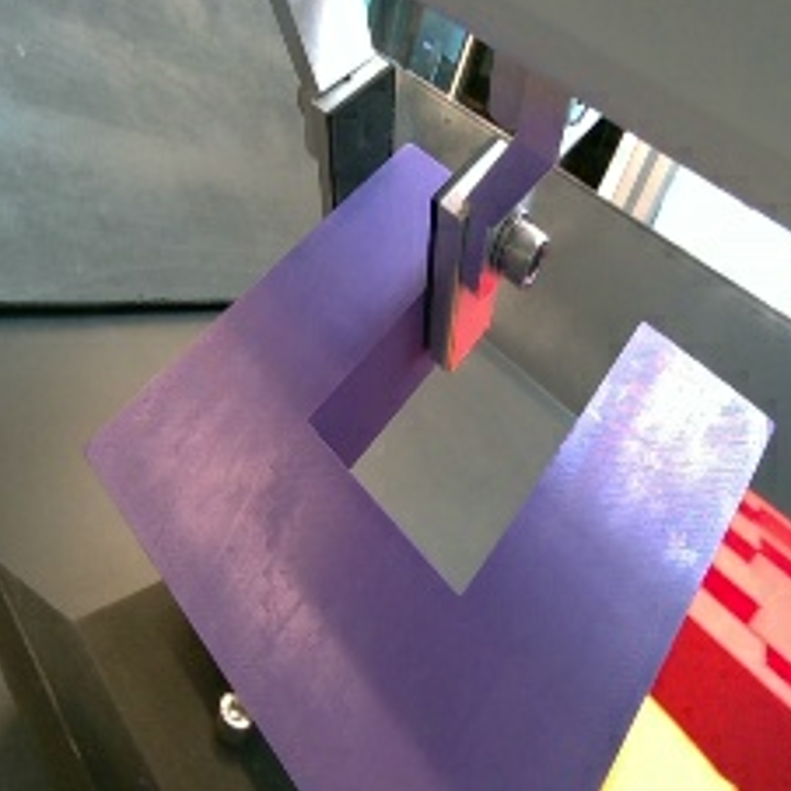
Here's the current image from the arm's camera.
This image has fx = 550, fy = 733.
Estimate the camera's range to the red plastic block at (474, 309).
13.0 cm
